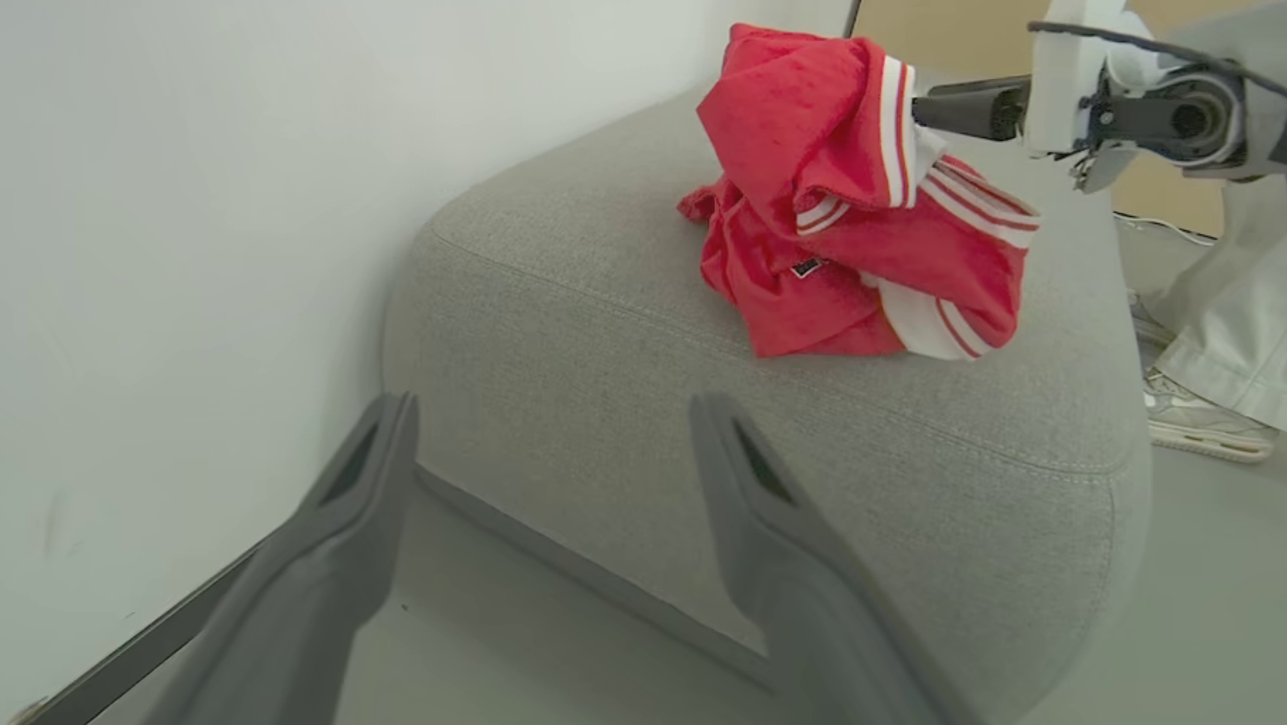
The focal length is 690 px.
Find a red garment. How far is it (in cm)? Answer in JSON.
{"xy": [867, 240], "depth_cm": 36.6}
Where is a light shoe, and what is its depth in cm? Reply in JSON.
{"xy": [1193, 423], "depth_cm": 88.0}
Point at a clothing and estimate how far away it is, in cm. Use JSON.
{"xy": [1249, 308], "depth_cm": 79.7}
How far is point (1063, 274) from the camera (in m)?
0.50
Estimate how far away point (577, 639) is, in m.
0.60
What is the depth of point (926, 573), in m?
0.39
